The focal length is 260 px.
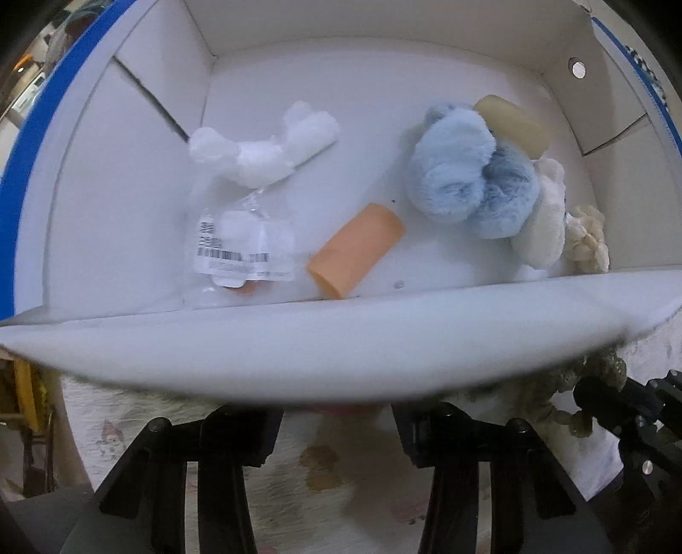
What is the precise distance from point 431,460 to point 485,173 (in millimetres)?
119

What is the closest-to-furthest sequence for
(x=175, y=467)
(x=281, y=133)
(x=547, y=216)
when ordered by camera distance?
(x=175, y=467), (x=547, y=216), (x=281, y=133)

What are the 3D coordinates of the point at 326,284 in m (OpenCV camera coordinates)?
(-0.005, -0.002, 0.114)

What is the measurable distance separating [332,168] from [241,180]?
5.0cm

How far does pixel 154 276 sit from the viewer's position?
0.104 meters

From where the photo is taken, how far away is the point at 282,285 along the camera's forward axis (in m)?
0.129

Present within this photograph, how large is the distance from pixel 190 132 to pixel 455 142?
0.154 m

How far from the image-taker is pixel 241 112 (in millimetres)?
139

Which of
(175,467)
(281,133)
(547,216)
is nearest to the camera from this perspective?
(175,467)

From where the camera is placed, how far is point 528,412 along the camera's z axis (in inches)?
4.44

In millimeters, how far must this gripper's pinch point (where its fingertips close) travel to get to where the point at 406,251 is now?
65

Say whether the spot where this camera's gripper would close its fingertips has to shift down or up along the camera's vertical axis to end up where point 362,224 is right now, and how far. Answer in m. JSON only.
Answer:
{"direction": "up", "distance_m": 0.066}

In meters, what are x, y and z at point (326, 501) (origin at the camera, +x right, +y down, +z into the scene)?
(-0.006, 0.113, 0.107)

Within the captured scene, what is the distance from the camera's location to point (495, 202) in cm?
10.4

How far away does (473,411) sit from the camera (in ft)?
0.379

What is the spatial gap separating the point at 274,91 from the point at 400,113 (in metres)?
0.087

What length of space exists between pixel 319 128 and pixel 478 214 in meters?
0.095

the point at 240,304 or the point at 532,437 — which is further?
the point at 240,304

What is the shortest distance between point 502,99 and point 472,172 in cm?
5.4

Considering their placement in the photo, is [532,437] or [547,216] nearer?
[532,437]

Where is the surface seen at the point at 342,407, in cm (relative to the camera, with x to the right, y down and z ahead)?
(0.2, 5.8, 12.1)

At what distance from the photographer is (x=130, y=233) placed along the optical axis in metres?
0.084

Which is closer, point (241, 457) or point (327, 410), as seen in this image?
point (241, 457)

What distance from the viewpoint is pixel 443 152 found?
0.093 metres

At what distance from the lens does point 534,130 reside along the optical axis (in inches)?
3.47

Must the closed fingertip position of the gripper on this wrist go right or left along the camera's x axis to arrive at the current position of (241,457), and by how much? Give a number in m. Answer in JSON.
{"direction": "left", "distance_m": 0.029}

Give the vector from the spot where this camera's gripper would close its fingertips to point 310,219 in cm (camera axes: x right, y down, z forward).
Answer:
(-1.4, -7.1, 0.1)
